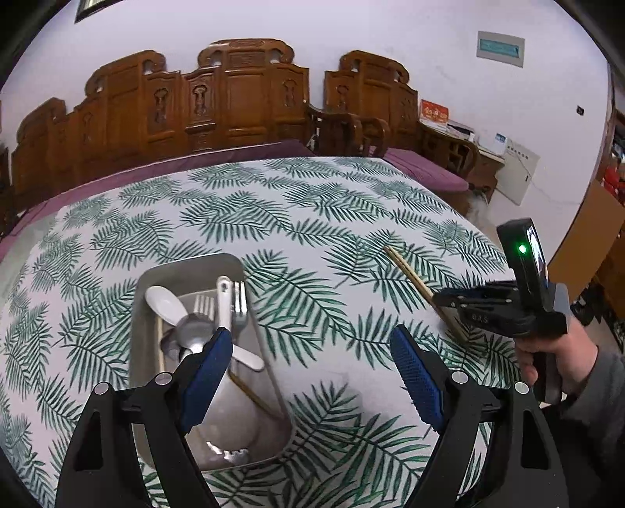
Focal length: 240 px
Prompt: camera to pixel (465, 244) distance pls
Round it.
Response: 0.42 meters.

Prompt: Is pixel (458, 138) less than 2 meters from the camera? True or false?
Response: True.

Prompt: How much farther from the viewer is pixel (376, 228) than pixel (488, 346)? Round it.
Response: 0.17 meters.

